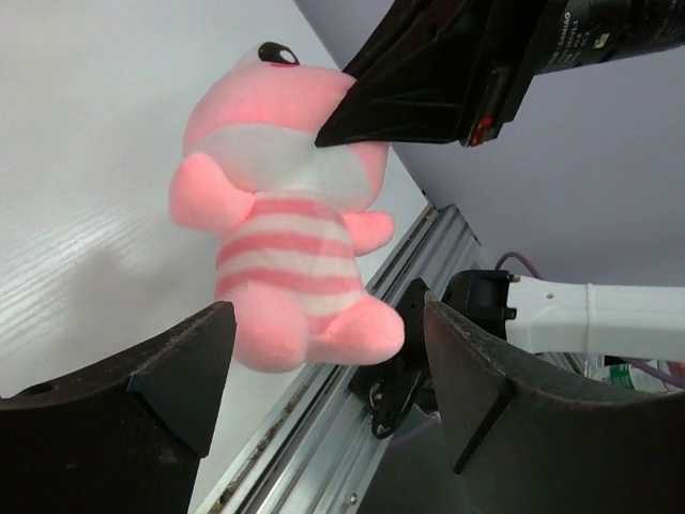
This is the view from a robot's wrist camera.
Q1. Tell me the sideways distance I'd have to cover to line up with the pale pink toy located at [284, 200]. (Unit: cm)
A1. 2.4 to the left

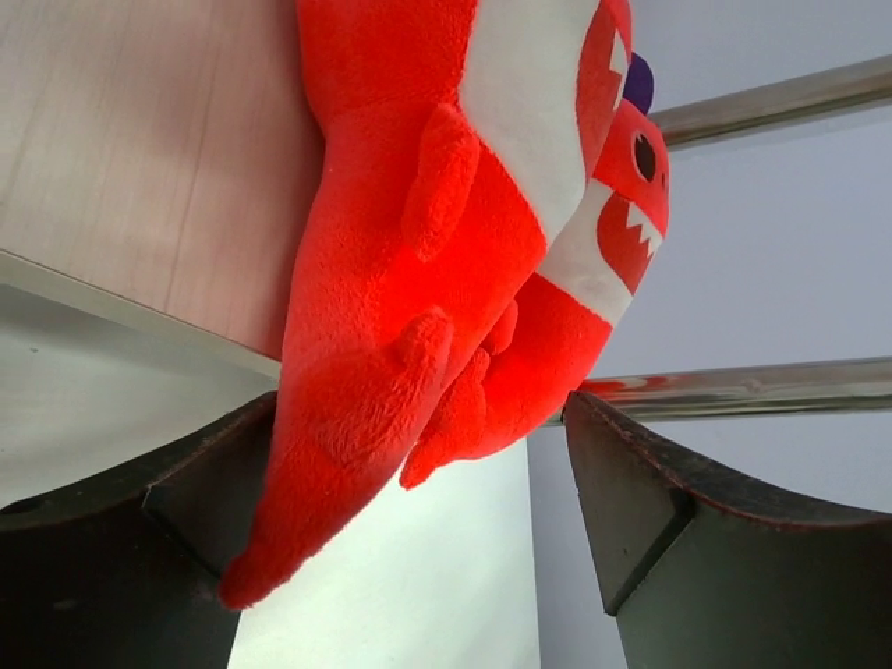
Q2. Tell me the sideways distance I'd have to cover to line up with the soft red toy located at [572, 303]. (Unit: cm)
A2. 6.2 to the right

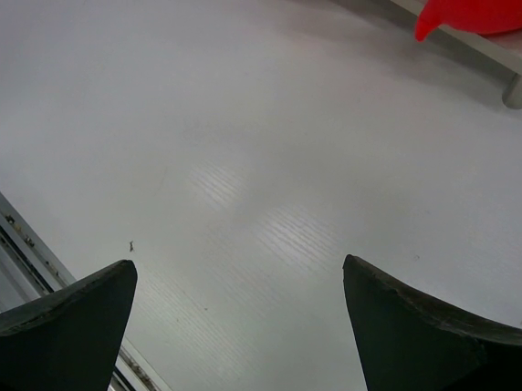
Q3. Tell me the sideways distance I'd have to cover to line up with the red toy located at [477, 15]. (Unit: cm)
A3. 18.3 to the right

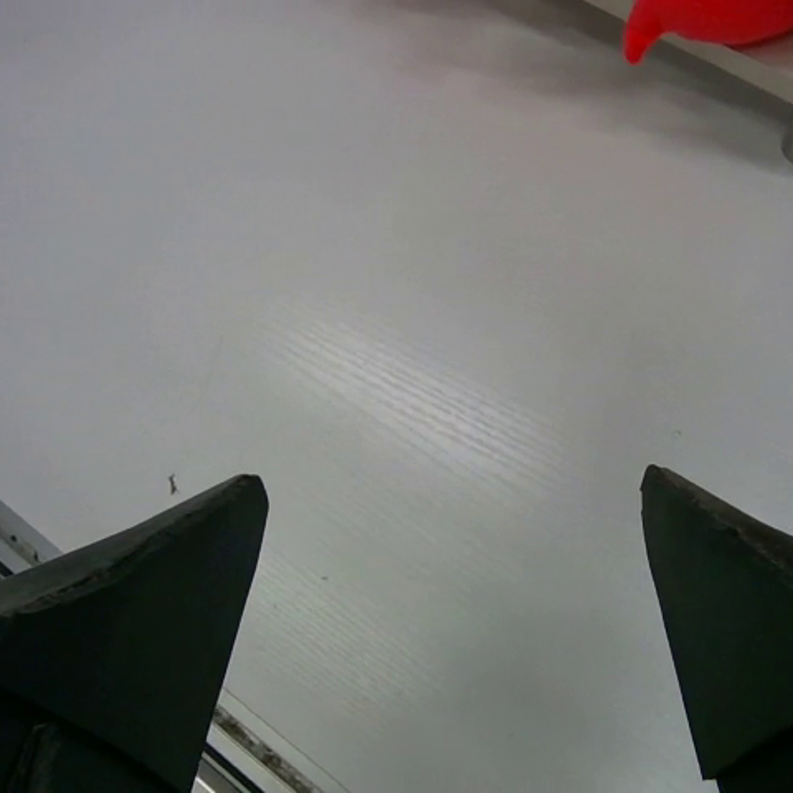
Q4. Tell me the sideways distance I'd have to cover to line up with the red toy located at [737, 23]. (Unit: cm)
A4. 12.8 to the right

